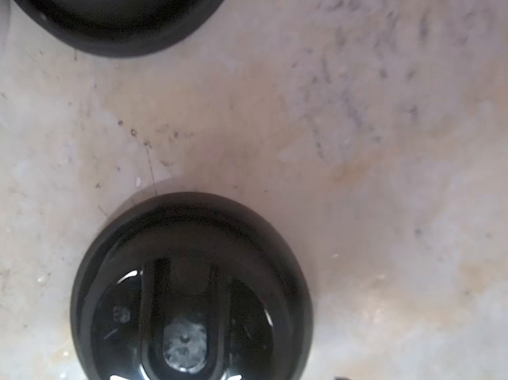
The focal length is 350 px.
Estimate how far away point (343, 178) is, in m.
0.123
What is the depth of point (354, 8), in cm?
11.4
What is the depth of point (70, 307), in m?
0.137
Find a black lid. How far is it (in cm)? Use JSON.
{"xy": [191, 314], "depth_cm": 10.7}
